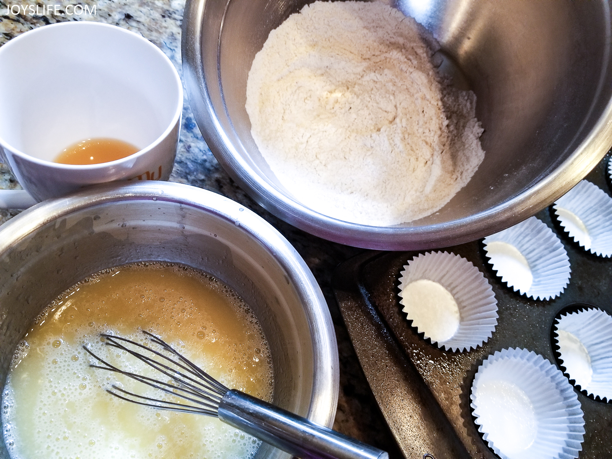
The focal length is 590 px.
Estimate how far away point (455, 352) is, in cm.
38.0
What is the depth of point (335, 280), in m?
0.382
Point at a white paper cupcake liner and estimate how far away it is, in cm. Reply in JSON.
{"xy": [462, 295], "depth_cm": 40.7}
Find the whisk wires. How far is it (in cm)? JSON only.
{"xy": [172, 369], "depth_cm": 31.6}
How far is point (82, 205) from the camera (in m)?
0.307
